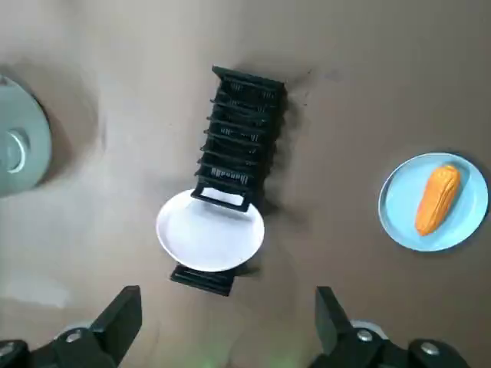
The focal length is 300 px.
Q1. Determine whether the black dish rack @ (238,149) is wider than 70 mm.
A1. Yes.

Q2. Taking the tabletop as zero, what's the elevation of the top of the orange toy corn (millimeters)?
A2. Its top is 45 mm up.

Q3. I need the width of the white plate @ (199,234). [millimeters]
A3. Around 179 mm across.

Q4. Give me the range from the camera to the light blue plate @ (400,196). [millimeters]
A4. Looks like 551 mm.

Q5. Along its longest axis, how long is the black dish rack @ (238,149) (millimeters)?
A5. Looks like 234 mm.

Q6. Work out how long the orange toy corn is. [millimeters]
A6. I'd put the orange toy corn at 129 mm.

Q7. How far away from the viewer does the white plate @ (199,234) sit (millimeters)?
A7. Depth: 519 mm.

